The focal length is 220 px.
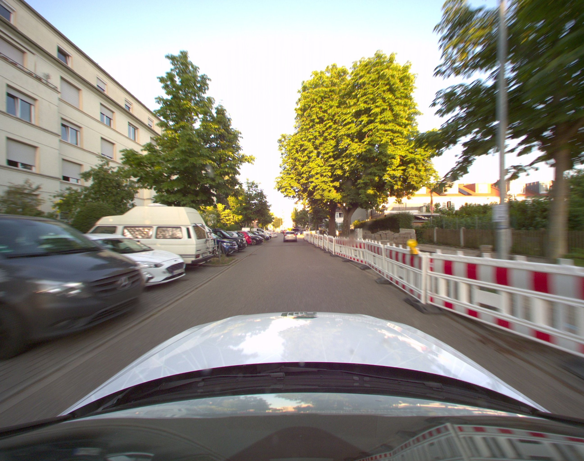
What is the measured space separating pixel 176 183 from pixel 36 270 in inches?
293

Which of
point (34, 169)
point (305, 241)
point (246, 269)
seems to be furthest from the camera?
point (305, 241)

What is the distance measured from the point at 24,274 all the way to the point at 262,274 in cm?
535

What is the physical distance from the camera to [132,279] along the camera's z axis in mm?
3860

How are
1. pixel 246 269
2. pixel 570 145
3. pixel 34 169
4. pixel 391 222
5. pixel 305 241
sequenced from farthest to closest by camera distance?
pixel 305 241, pixel 391 222, pixel 34 169, pixel 246 269, pixel 570 145

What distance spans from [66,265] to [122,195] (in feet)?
50.1

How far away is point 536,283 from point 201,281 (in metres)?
7.19

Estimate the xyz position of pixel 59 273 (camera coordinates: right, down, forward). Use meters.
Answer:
(-3.14, 0.59, 2.90)

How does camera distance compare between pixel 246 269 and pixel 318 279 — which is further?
pixel 246 269

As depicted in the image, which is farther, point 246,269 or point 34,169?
point 34,169

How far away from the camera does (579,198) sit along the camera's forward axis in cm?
1183

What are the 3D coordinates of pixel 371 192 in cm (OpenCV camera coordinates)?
(622, -298, 1800)

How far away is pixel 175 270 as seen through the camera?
6.19 meters

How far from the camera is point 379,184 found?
2058cm

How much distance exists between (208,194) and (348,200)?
10796 millimetres

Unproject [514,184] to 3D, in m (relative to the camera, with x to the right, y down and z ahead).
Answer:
(33.22, -6.71, 33.31)

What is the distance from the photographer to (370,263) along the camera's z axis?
815 cm

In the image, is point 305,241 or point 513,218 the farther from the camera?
point 305,241

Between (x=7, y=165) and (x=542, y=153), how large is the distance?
22.8 meters

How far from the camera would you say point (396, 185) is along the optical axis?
1836cm

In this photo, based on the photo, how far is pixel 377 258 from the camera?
714 cm

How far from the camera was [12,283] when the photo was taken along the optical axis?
2711mm

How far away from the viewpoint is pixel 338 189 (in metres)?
20.9
